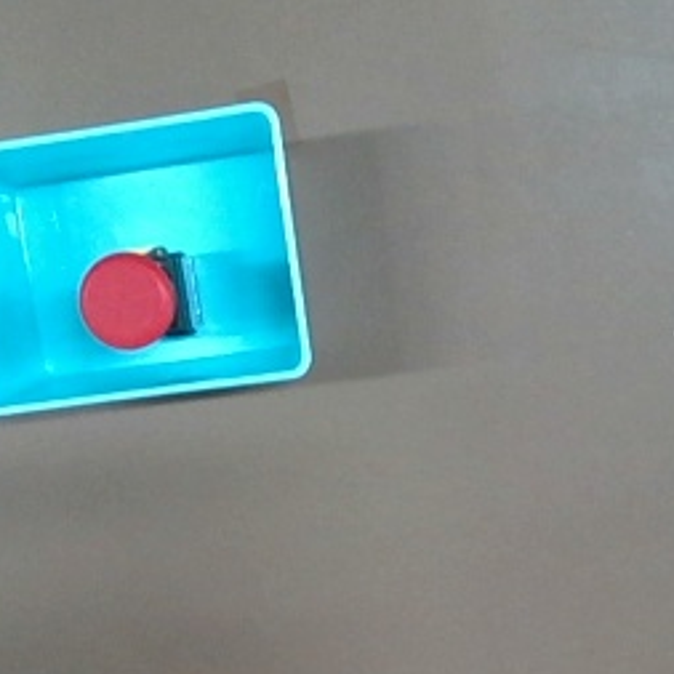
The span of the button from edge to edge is 0.038 metres.
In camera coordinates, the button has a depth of 0.419 metres.
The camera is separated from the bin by 0.424 metres.
